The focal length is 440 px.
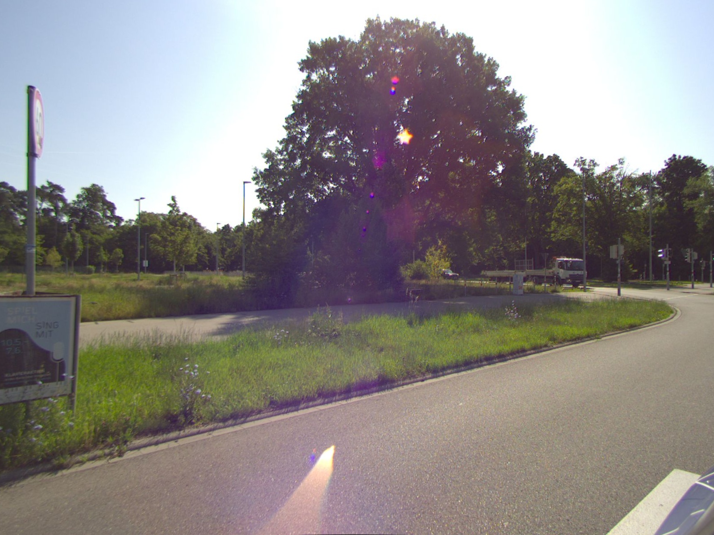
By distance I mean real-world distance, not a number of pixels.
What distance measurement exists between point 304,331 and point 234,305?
6.30 m

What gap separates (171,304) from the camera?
12.7 meters

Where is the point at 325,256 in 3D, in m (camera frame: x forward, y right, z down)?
(18.56, -1.31, -0.45)

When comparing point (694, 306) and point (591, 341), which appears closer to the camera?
point (591, 341)

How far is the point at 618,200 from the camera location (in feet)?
169

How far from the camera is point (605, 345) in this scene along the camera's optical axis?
8994 millimetres

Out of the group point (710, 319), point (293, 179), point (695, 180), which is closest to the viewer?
point (710, 319)

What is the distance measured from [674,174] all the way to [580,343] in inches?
3507

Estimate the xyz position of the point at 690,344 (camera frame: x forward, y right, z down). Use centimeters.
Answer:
(897, 669, 149)

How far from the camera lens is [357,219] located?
744 inches

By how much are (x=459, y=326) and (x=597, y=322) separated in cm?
399

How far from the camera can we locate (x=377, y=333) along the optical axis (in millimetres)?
8608

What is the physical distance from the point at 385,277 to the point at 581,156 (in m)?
44.8

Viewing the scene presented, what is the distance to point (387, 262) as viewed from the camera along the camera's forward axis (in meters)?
17.9

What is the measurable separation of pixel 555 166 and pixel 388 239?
2500 inches

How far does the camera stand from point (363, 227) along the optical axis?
18.4 meters

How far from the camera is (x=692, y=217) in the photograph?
74273 millimetres

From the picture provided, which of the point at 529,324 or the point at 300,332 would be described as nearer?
the point at 300,332

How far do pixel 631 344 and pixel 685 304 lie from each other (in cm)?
1421

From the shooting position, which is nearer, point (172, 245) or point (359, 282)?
point (359, 282)

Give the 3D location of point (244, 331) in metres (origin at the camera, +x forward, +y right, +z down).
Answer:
(7.62, -1.94, 1.07)

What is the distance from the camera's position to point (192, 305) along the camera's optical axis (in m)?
13.1

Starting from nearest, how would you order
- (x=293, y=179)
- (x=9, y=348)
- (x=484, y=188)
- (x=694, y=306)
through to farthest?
(x=9, y=348) → (x=694, y=306) → (x=293, y=179) → (x=484, y=188)
